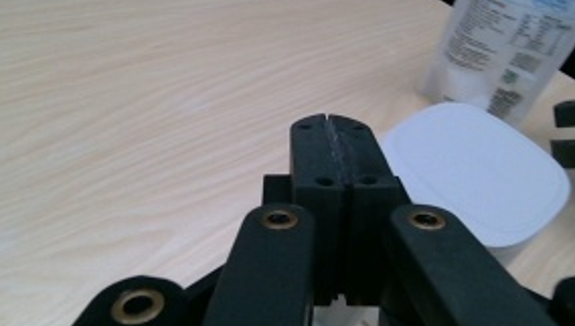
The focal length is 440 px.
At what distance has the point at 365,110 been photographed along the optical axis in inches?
15.85

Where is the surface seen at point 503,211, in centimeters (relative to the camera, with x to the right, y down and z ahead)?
(8.5, 1.9, 17.1)

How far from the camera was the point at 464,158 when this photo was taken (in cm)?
19.5

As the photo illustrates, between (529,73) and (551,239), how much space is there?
0.451 feet

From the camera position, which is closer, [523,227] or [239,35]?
[523,227]

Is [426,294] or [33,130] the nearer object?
[426,294]

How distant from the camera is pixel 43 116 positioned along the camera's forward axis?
1.079 feet

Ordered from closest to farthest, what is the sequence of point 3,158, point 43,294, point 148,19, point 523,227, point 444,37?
point 523,227, point 43,294, point 3,158, point 444,37, point 148,19

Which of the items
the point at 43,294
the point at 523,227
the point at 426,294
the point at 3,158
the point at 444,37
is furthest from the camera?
the point at 444,37

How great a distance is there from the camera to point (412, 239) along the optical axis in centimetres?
7.2

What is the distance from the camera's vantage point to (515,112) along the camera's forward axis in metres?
0.39

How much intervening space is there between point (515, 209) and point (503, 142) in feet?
0.15

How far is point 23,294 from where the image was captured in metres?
0.24

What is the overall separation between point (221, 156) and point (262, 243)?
266mm

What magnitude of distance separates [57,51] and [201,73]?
125 mm

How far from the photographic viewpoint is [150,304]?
6.3cm

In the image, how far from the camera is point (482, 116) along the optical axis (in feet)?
0.73

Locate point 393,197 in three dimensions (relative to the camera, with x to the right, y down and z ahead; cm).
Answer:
(2.1, 0.7, 8.5)

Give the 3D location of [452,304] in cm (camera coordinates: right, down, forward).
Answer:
(2.2, 1.9, 5.7)

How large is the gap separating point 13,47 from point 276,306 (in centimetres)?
41.4

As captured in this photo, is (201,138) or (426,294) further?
(201,138)

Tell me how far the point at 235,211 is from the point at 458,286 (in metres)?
0.24

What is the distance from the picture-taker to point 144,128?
0.34m
